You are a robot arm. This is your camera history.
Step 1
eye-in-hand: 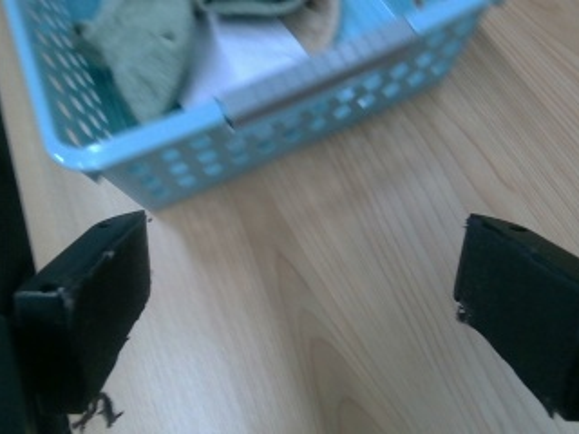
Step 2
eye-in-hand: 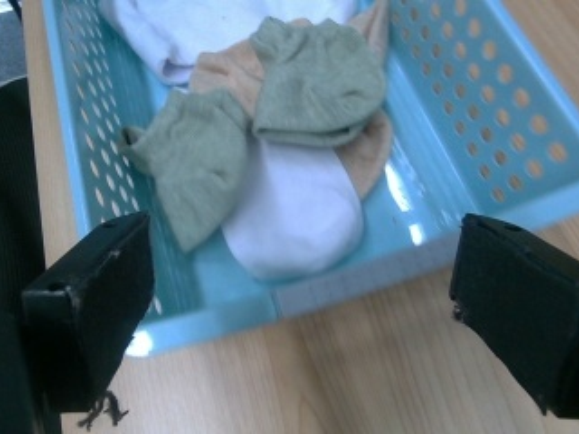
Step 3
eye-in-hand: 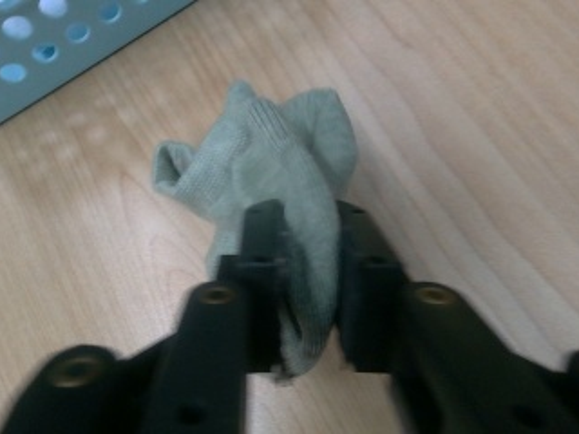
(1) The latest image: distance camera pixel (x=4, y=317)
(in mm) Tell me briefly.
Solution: 149 mm.
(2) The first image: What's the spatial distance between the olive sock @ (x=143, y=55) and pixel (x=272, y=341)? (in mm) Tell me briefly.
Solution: That's roughly 163 mm.
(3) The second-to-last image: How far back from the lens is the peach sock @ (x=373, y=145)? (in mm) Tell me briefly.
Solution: The camera is 241 mm from the peach sock @ (x=373, y=145).
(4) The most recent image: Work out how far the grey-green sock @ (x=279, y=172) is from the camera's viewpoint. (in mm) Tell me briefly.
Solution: The camera is 100 mm from the grey-green sock @ (x=279, y=172).
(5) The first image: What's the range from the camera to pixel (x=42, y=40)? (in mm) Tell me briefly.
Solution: Looks like 175 mm.
